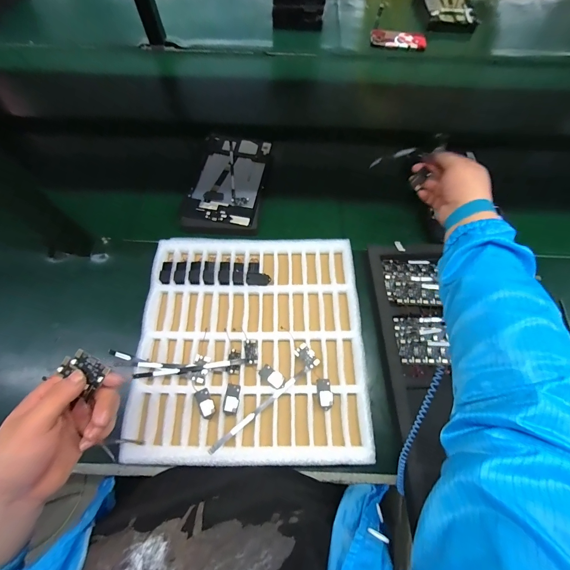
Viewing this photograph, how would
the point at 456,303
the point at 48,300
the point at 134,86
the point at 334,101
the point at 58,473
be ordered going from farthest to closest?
1. the point at 334,101
2. the point at 134,86
3. the point at 48,300
4. the point at 456,303
5. the point at 58,473

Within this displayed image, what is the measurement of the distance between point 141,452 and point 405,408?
14.75 inches

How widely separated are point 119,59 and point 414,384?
1406mm

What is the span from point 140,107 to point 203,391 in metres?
0.874

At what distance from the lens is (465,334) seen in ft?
1.083

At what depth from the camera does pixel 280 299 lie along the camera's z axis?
1.677 ft

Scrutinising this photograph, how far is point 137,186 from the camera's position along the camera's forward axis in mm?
951

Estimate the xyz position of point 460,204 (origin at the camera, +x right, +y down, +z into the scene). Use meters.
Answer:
(0.238, -0.109, 0.398)

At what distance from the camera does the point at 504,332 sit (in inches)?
11.66

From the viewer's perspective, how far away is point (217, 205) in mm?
610

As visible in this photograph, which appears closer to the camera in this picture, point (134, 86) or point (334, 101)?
point (134, 86)

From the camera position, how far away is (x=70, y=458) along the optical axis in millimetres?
300

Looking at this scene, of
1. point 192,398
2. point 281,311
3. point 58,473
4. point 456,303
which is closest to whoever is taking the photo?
point 58,473

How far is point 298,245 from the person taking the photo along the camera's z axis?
0.526 meters

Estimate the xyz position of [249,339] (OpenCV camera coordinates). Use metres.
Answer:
(-0.055, 0.084, 0.461)

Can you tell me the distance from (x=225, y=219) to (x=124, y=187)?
0.540 m

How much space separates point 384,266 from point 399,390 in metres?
0.216

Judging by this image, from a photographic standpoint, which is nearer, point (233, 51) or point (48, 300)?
point (48, 300)

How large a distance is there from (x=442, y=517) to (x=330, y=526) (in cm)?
10.9

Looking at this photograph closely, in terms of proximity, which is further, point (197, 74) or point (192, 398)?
point (197, 74)

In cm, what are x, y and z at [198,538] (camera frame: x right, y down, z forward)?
(-7.9, 23.1, 27.8)

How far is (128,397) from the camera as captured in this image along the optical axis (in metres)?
0.427

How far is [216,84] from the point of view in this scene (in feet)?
3.070
